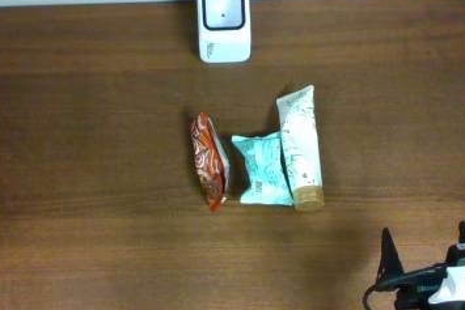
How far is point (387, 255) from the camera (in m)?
0.728
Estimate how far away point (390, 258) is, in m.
0.723
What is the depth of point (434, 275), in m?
0.704
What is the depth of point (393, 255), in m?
0.726
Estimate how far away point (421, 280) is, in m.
0.701
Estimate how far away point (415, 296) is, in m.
0.698
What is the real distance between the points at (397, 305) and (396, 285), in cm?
3.1
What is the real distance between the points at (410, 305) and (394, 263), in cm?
6.0
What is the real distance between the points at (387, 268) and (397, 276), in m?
0.015
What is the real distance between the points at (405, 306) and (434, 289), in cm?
5.1
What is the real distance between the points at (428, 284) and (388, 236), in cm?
8.1
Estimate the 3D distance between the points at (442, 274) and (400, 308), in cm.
6.9
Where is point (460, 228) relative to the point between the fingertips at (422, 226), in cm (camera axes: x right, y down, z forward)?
4.8, 0.2, -0.2
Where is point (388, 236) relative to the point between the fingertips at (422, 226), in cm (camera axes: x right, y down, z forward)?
-4.9, 1.0, -1.9
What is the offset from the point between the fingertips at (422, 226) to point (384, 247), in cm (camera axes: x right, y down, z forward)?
-5.1, 2.6, -0.7
